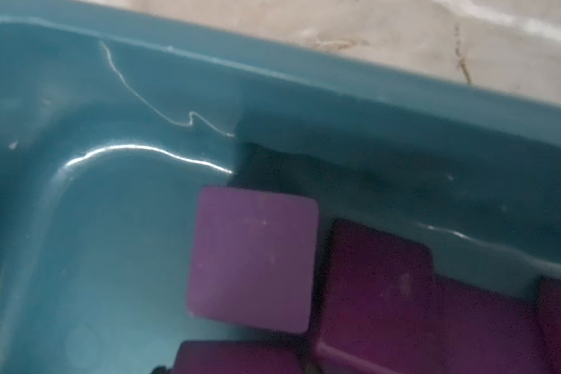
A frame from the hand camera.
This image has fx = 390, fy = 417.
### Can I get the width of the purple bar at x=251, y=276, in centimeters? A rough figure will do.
3 cm

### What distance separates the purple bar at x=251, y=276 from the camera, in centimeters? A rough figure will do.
9 cm

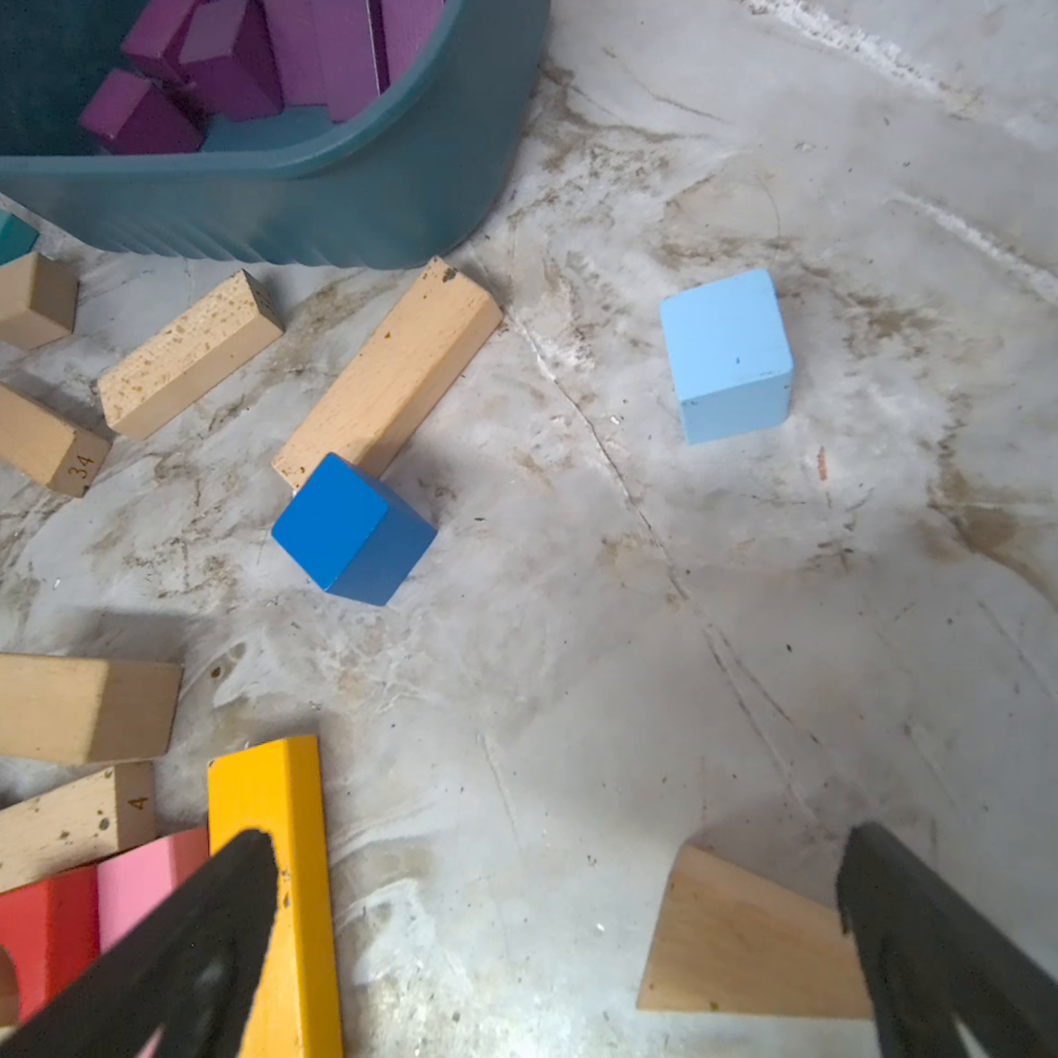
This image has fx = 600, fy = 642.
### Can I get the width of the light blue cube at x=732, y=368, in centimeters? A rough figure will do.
3 cm

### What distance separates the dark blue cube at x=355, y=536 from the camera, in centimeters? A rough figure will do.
17 cm

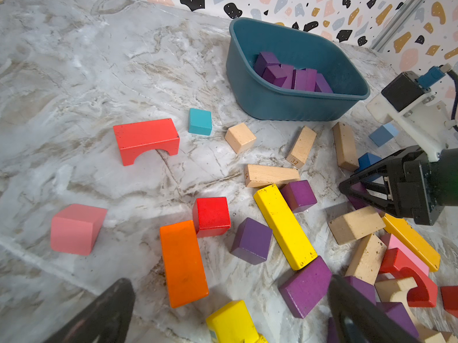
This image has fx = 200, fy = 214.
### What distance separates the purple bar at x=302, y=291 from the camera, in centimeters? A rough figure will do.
19 cm

